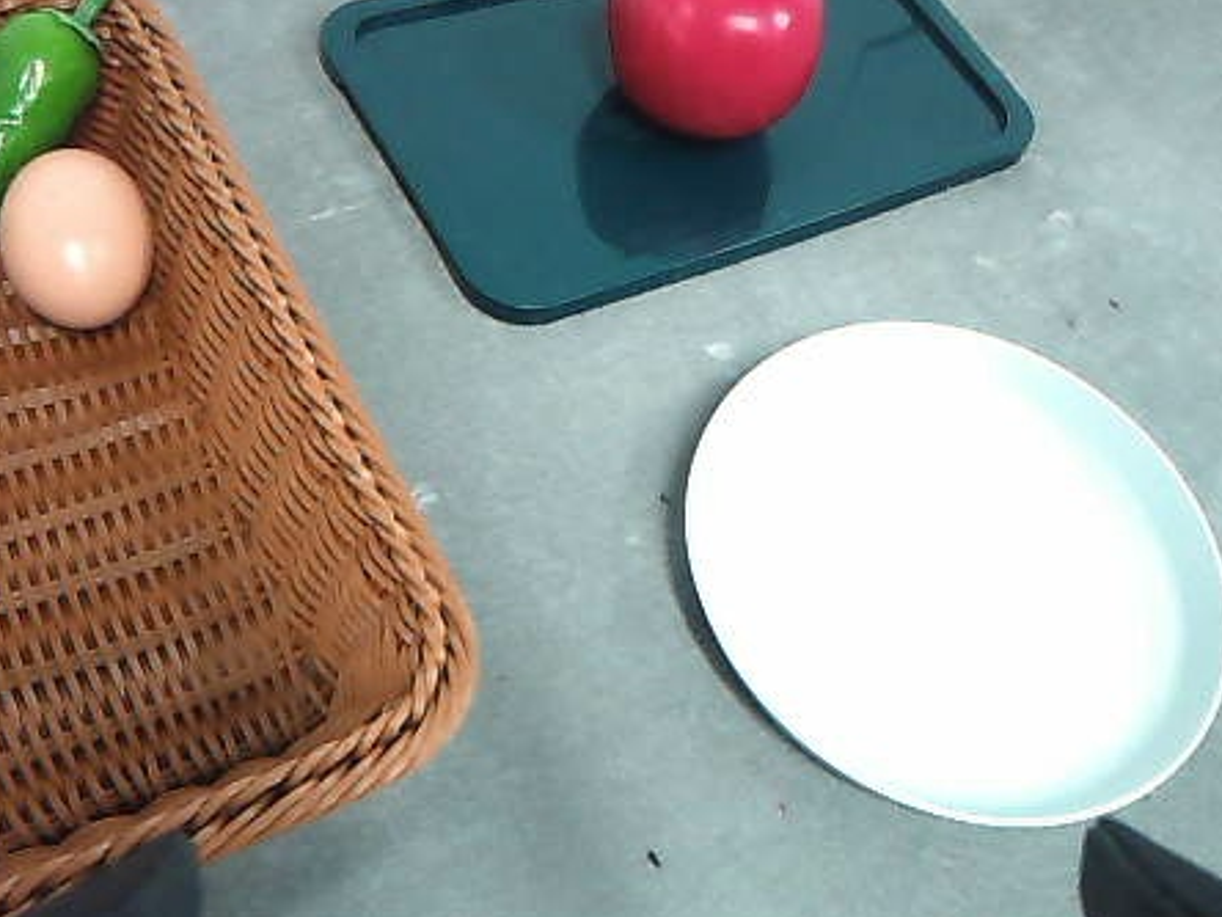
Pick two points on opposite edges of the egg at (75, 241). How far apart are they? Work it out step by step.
Actual span ≈ 5.4 cm
Opposite edges: (75, 150), (75, 329)
Span in the image = 329 - 150 = 179 px
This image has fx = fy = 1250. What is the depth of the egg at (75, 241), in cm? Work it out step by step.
Distance = focal length · actual span / span in the image = 1250 · 5.4 / 179 = 37.7 cm
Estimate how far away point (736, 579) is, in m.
0.41
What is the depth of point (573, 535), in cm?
41.0
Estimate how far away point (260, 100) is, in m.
0.47
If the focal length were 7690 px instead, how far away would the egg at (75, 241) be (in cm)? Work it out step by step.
Distance = focal length · actual span / span in the image = 7690 · 5.4 / 179 = 232.0 cm
